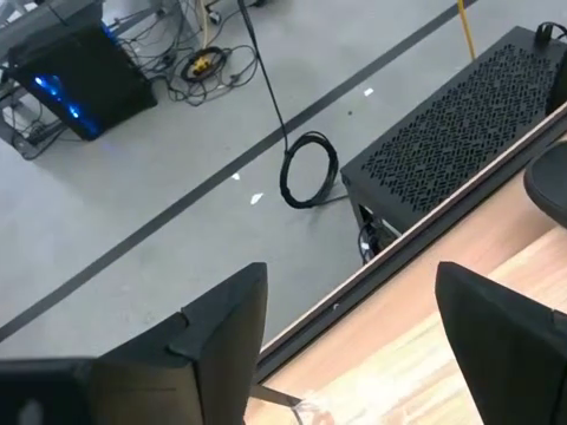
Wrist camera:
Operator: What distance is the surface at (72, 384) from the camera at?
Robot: Estimated at 0.037 metres.
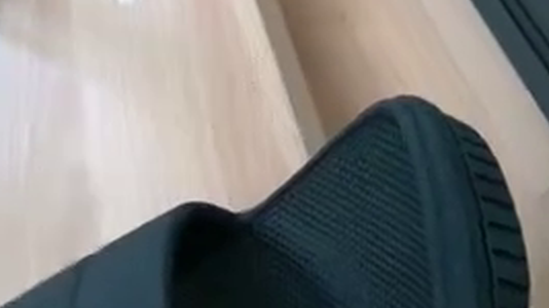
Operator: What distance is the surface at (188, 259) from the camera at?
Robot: Estimated at 0.137 metres.
